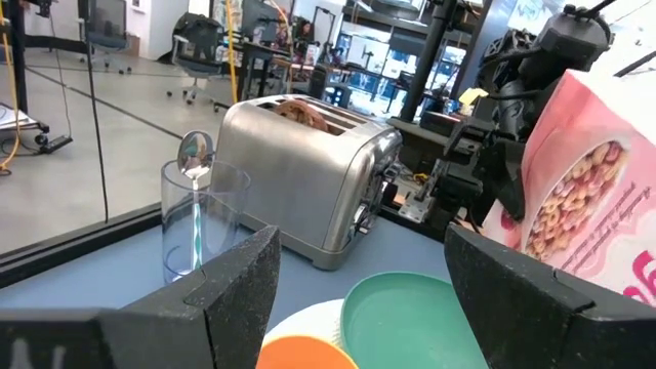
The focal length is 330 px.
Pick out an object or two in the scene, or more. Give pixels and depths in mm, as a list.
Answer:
- spoon (193, 155): 342 mm

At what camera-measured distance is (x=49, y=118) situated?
8.717ft

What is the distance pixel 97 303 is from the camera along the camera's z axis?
336 mm

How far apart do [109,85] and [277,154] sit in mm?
4569

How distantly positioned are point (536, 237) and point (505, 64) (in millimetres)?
261

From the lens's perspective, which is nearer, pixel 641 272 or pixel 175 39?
pixel 641 272

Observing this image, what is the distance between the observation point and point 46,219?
1.636 m

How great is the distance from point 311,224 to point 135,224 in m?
0.238

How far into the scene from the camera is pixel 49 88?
10.782 ft

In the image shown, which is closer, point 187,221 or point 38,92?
point 187,221

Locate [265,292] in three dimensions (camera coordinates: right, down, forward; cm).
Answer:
(-1.8, 2.9, 9.1)

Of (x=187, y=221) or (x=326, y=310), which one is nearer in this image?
(x=187, y=221)

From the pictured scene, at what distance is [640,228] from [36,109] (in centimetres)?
374.8

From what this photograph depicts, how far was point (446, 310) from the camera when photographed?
1.452 ft

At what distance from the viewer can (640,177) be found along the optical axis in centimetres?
19.2

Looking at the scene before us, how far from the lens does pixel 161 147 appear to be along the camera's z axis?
2.819m

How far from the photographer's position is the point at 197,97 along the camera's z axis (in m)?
4.399

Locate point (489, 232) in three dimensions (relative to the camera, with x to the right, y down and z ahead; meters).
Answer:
(0.181, 0.051, 0.377)
